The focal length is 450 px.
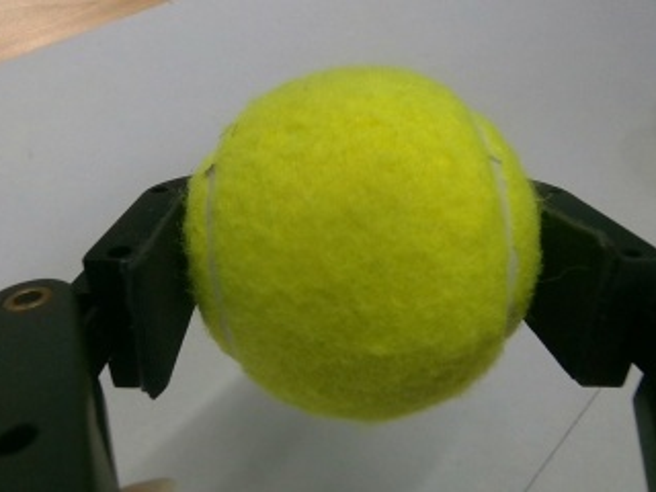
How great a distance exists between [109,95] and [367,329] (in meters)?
0.21

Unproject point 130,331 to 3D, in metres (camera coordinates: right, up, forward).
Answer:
(-0.035, -0.015, 0.077)

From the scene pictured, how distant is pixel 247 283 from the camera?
7.7 centimetres

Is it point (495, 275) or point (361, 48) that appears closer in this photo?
point (495, 275)

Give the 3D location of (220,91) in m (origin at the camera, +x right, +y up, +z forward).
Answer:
(-0.056, 0.080, 0.230)

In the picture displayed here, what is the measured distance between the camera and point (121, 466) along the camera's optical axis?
140 millimetres

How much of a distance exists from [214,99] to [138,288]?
17.5 cm

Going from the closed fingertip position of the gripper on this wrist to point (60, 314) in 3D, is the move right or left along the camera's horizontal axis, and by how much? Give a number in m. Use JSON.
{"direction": "left", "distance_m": 0.045}

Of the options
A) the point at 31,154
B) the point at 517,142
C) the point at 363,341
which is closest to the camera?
the point at 363,341

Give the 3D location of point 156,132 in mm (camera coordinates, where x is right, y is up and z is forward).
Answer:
(-82, 54, 211)

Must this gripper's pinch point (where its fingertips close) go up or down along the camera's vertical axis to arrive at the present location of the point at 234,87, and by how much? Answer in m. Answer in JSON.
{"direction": "up", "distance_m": 0.079}

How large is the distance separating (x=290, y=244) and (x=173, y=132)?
164 millimetres

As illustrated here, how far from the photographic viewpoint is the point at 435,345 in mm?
74

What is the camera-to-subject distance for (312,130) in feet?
0.24

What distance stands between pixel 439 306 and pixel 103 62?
0.23m

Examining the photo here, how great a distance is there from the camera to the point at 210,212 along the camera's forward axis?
8.1 centimetres

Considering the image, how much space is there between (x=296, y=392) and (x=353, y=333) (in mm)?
19

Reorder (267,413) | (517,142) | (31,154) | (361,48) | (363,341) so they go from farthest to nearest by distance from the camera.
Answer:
1. (361,48)
2. (517,142)
3. (31,154)
4. (267,413)
5. (363,341)

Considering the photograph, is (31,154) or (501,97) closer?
(31,154)

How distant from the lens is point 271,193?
7.4 cm

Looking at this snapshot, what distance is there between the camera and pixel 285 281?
75 mm

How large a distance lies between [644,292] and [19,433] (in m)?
0.10

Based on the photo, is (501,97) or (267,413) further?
(501,97)

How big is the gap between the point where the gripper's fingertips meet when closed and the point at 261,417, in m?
0.08

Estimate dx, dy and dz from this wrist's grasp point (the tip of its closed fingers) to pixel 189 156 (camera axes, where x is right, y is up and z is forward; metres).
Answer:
(-0.068, 0.037, 0.098)

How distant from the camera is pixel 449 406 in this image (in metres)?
0.16

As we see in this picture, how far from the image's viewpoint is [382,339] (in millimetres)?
74
